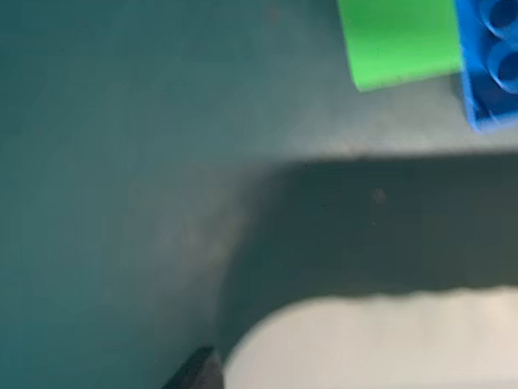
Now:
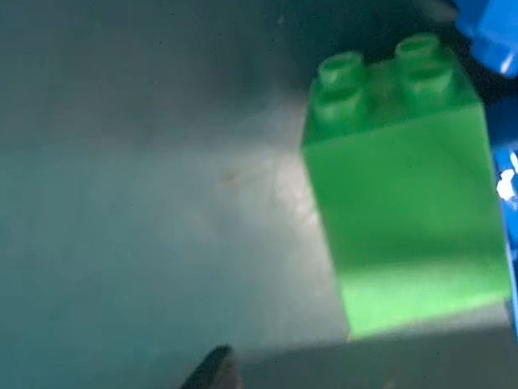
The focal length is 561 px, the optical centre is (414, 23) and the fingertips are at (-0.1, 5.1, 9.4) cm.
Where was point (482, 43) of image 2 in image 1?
out of view
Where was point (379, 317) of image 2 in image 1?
[374, 70]
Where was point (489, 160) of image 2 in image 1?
out of view
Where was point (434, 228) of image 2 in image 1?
[409, 11]
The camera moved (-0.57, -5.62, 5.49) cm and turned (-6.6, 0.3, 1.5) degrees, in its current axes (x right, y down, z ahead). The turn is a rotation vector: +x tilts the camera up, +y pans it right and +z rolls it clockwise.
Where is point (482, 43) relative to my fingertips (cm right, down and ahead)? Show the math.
Match in image 1: out of view, so can't triangulate
Depth ≈ 9.7 cm
Right of the camera = (x - centre x) * depth / focal length = (482 - 414) * 9.7 / 561 = 1.2 cm
Down from the camera = (y - centre y) * depth / focal length = (43 - 23) * 9.7 / 561 = 0.3 cm
From the fingertips = (right, down, depth) - fingertips = (1.2, 0.3, 9.7) - (-0.1, 5.1, 9.4) = (1.3, -4.8, 0.3) cm
If I closed now, would that point be between the fingertips? no
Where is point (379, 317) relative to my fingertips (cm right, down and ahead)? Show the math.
Match in image 1: (374, 70)
Lens distortion: small
Without the rotation = (374, 70) rotated by (6.6, -0.3, -1.5) degrees = (372, 6)
Shift in y = 6 - 317 = -311 px
Pixels from centre = 6 - 23 = -17 px
Depth = (focal length * move down - pixels from centre * move ahead) / shift = (561 * (-5.62) - (-17) * 5.49) / (-311) = (-3152.82 - (-93.33)) / (-311) = -3059.49 / (-311) = 9.8 cm
Right of the camera ≈ -0.6 cm
Down from the camera ≈ 4.8 cm
From the fingertips = (right, down, depth) - fingertips = (-0.6, 4.8, 9.8) - (-0.1, 5.1, 9.4) = (-0.5, -0.3, 0.4) cm
If I closed now, would that point be between the fingertips? maybe
